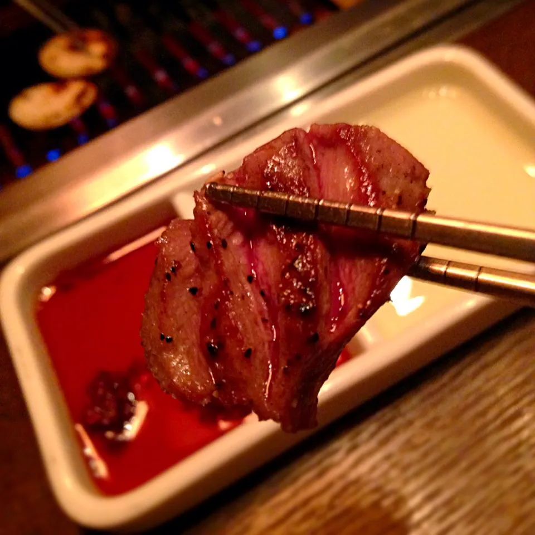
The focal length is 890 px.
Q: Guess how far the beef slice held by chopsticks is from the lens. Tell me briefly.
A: Roughly 160 mm.
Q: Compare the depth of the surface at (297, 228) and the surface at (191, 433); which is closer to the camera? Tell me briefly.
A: The surface at (297, 228), I think.
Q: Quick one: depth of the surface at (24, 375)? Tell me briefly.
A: The depth is 218 mm.
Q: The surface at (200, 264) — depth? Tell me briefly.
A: Depth: 167 mm.
